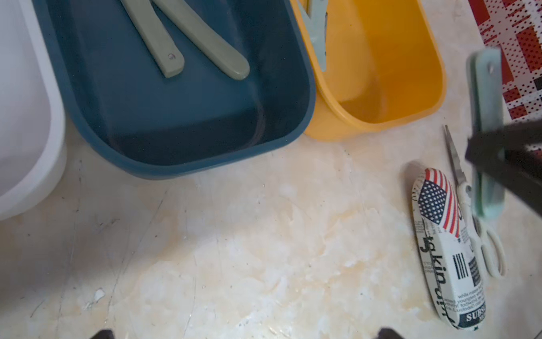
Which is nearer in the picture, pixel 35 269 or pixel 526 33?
pixel 35 269

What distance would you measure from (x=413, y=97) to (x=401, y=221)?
128 mm

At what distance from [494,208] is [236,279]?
178 mm

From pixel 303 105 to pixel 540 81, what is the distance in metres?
0.532

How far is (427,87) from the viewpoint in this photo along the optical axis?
0.306 m

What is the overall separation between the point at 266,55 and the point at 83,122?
6.45 inches

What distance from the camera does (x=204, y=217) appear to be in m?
0.214

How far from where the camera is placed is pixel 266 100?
0.836 feet

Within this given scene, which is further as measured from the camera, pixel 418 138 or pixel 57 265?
pixel 418 138

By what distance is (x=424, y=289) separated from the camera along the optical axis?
12.20 inches

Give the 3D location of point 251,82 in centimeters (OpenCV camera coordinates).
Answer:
(-2.0, -7.6, 26.0)

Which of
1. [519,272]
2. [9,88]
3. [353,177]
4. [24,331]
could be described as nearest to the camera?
[24,331]

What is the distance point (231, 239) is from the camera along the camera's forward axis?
22.1cm

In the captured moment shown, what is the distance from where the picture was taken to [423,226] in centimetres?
30.8

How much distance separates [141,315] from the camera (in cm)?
17.7

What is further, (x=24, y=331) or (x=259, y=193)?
(x=259, y=193)

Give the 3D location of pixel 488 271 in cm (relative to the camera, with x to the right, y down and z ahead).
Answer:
(27.7, 12.5, 36.9)

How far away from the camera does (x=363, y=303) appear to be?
0.267 metres

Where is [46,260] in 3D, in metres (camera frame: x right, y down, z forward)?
(-0.148, 0.056, 0.159)

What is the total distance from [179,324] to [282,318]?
0.087m

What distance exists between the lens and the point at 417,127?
1.214ft

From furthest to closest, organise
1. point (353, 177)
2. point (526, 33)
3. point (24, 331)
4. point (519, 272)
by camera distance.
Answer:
1. point (526, 33)
2. point (519, 272)
3. point (353, 177)
4. point (24, 331)

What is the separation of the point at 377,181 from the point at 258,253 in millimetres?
164
